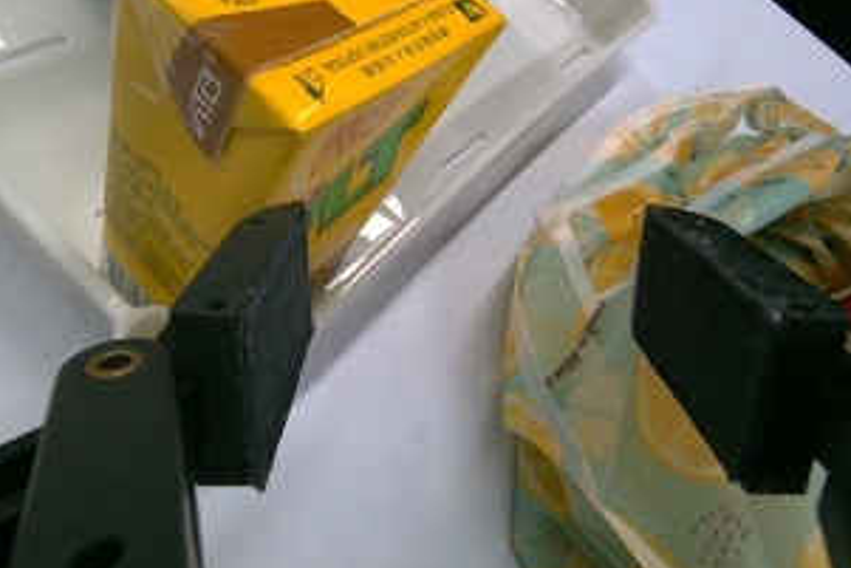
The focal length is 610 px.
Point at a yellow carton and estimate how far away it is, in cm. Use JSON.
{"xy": [306, 32], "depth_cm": 10.1}
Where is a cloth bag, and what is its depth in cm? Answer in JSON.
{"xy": [631, 510], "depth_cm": 16.0}
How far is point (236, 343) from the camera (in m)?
0.068
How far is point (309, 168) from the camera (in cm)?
9.9
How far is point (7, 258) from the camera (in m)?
0.170
